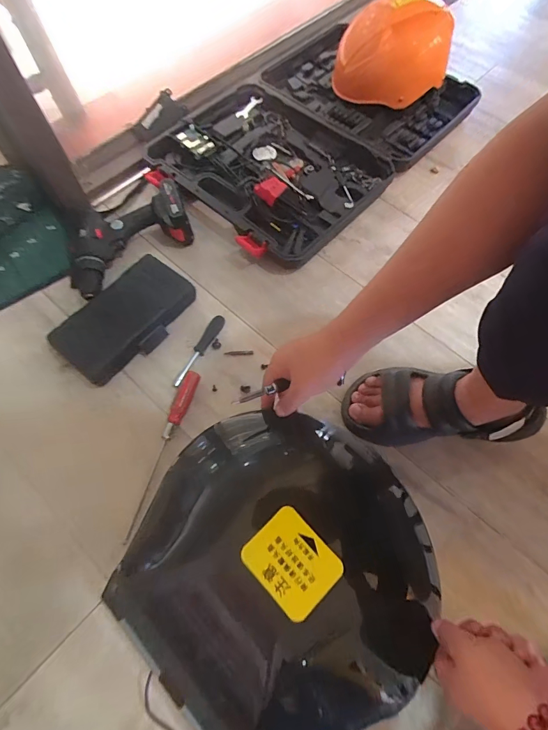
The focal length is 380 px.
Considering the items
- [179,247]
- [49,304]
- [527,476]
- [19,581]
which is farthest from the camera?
[179,247]

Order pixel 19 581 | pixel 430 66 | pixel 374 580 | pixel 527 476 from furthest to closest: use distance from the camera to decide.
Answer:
1. pixel 430 66
2. pixel 527 476
3. pixel 19 581
4. pixel 374 580

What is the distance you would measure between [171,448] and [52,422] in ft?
0.645

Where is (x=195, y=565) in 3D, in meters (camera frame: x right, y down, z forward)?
(-0.085, 0.216, 0.413)

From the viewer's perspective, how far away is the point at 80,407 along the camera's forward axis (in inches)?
23.41

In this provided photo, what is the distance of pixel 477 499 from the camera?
1.818ft

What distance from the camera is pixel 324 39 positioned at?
38.48 inches

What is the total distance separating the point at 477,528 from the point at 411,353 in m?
0.272

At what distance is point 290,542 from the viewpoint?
14.00 inches

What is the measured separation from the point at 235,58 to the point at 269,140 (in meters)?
0.491

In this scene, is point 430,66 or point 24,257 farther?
point 430,66

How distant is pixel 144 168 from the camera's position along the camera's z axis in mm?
785

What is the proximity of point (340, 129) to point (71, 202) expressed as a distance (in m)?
0.577

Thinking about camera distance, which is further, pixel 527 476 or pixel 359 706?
pixel 527 476

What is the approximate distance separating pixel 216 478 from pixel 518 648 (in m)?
0.323

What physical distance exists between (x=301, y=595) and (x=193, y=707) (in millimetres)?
136

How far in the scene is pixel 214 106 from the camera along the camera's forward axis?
0.846 metres

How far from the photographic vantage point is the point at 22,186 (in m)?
0.665

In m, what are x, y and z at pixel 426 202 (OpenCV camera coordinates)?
(0.325, -0.346, 0.814)

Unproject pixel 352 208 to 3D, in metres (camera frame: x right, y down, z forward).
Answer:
(0.149, -0.295, 0.723)

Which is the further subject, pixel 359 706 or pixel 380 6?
pixel 380 6

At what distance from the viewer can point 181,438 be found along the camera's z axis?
566mm

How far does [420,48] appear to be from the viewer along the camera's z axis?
0.789m
